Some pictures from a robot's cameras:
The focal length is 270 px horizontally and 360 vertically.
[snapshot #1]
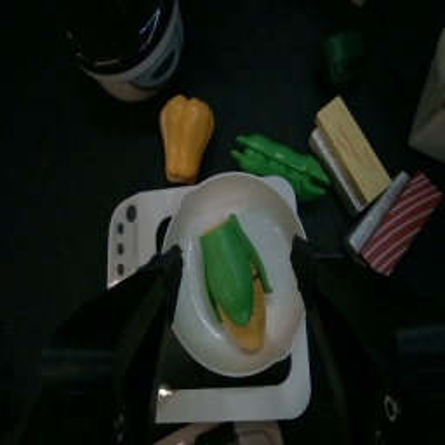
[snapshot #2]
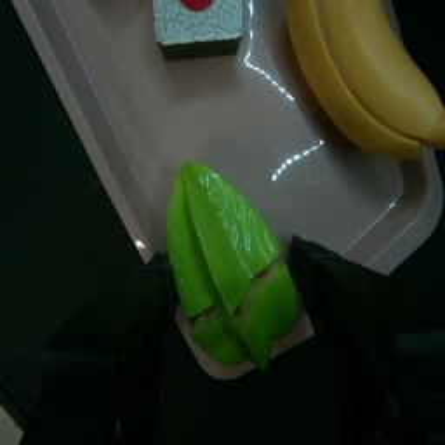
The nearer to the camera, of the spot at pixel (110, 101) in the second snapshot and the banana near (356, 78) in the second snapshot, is the banana near (356, 78) in the second snapshot.
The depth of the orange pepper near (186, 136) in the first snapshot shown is 27.9 cm.
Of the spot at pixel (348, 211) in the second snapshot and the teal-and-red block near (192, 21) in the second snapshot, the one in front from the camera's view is the teal-and-red block near (192, 21) in the second snapshot.
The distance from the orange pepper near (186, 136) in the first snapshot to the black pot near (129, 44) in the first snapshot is 8.2 cm.
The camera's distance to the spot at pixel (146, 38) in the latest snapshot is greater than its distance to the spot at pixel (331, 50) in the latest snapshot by 2.2 cm.
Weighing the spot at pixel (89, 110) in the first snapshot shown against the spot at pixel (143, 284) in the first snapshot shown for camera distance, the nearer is the spot at pixel (143, 284) in the first snapshot shown.
